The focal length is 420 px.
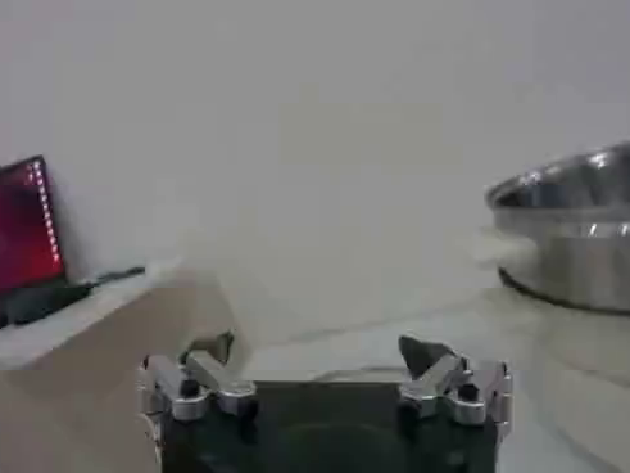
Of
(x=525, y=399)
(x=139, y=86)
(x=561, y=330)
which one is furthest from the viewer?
(x=139, y=86)

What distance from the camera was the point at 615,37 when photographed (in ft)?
1.854

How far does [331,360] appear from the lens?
658 millimetres

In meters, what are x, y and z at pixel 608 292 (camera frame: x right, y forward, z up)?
(0.202, 0.298, -0.038)

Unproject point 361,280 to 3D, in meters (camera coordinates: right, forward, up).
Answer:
(0.079, 0.733, -0.076)

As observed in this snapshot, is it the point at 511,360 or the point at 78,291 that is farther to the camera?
the point at 78,291

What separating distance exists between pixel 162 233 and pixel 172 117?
212 millimetres

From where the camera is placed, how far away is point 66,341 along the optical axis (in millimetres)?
439

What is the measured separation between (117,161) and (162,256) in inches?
7.58

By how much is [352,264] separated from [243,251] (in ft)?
0.646

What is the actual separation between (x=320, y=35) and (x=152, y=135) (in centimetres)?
33.5

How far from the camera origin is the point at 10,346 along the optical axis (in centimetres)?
45.7

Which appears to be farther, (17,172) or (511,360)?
(17,172)

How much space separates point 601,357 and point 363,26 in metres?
0.519

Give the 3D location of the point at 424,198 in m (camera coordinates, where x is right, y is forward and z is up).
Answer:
(0.171, 0.674, 0.060)

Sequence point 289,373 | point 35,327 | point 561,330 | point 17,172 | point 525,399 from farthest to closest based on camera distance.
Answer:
1. point 17,172
2. point 289,373
3. point 35,327
4. point 525,399
5. point 561,330

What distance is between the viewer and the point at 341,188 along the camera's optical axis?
0.696 m

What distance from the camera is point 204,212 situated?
75.4 cm

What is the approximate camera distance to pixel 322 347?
0.711 metres

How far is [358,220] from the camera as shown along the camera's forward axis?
0.704 meters

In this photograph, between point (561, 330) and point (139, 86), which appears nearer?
point (561, 330)

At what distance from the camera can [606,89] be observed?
1.912 feet

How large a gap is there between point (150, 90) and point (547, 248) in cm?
65.4
